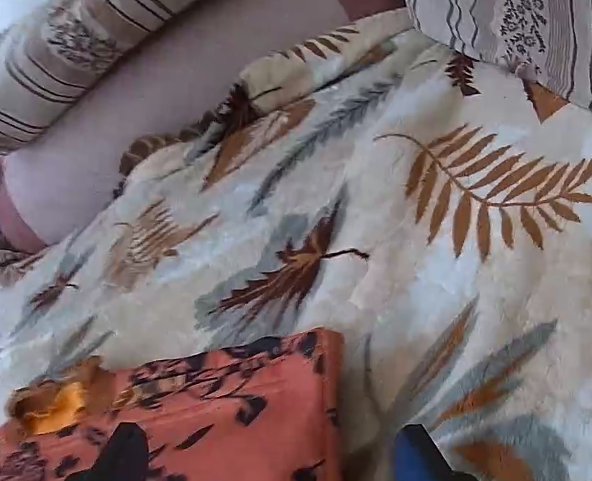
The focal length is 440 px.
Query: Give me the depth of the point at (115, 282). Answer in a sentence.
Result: The estimated depth of the point at (115, 282) from the camera is 44.6 cm.
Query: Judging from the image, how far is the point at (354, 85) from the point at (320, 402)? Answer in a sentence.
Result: The distance separating the point at (354, 85) and the point at (320, 402) is roughly 40.3 cm.
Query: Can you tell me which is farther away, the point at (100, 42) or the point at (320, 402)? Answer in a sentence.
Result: Of the point at (100, 42) and the point at (320, 402), the one sitting further away is the point at (100, 42).
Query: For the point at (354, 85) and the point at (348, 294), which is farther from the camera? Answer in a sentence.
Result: Of the two, the point at (354, 85) and the point at (348, 294), the farther is the point at (354, 85).
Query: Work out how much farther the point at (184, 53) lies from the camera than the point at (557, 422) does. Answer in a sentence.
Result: The point at (184, 53) is more remote from the camera than the point at (557, 422) by 42.9 cm.
